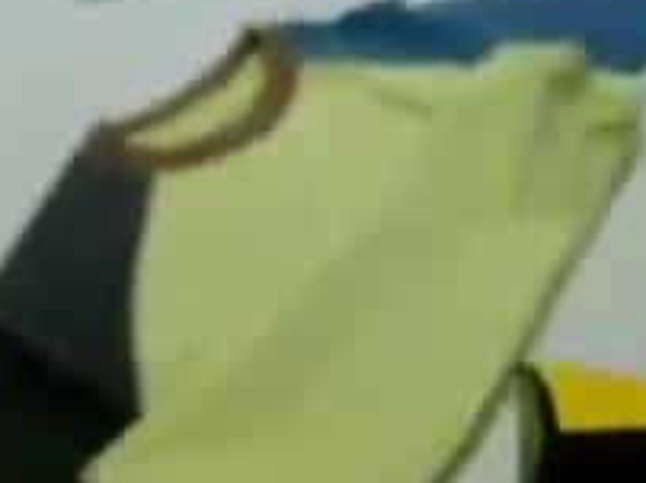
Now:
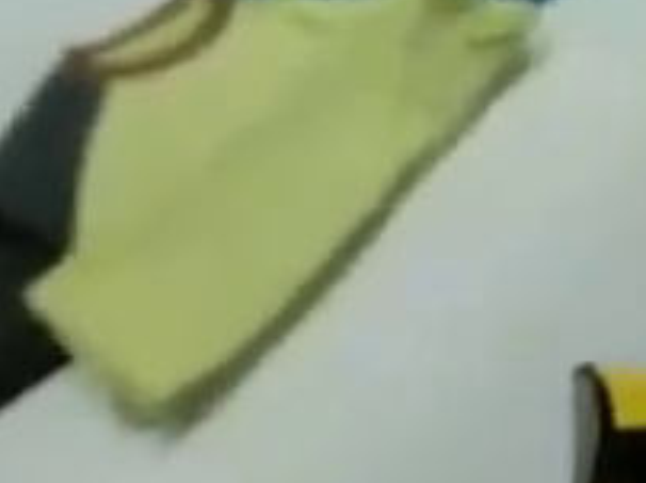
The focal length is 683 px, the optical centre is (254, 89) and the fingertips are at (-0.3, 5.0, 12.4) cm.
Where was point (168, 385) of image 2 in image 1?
out of view
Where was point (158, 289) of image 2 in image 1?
[265, 466]
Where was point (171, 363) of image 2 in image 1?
out of view
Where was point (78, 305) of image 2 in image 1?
out of view
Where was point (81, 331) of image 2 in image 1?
out of view
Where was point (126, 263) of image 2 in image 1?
[217, 433]
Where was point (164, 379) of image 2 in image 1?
out of view
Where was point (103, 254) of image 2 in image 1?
[184, 420]
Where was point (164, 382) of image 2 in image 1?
out of view
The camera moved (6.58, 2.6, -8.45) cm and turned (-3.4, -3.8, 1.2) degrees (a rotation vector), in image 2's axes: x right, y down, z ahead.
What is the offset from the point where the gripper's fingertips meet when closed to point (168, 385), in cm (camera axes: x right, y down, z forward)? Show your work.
Same point in image 1: out of view, so can't triangulate
Estimated depth ≈ 26.1 cm
Right of the camera ≈ -3.6 cm
Down from the camera ≈ 12.2 cm
From the fingertips = (right, down, depth) − fingertips = (-3.6, 12.2, 26.1) − (-0.3, 5.0, 12.4) = (-3.3, 7.2, 13.7) cm
If I closed now, would that point be between the fingertips? no
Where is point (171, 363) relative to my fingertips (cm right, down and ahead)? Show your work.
Same point in image 1: out of view, so can't triangulate
Estimated depth ≈ 26.9 cm
Right of the camera ≈ -3.5 cm
Down from the camera ≈ 11.5 cm
From the fingertips = (right, down, depth) − fingertips = (-3.5, 11.5, 26.9) − (-0.3, 5.0, 12.4) = (-3.2, 6.5, 14.5) cm
If I closed now, would that point be between the fingertips? no
